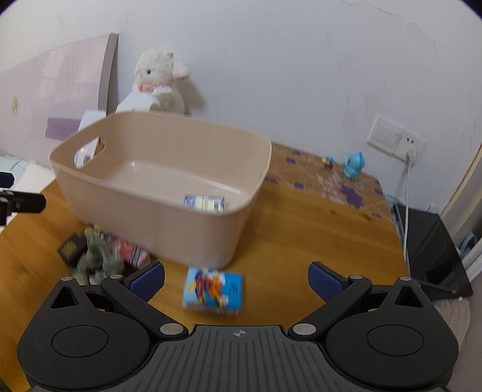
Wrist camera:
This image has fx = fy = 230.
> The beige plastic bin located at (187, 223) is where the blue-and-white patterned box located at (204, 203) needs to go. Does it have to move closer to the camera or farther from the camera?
Closer.
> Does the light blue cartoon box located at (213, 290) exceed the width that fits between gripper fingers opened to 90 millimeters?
No.
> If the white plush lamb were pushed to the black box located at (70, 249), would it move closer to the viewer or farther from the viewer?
Closer.
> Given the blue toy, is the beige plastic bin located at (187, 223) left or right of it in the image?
Left.
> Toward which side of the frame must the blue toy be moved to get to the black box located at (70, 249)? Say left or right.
Left.
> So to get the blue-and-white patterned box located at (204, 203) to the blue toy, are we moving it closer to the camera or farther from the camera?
Farther.
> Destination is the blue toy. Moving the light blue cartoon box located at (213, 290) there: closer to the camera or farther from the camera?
Farther.
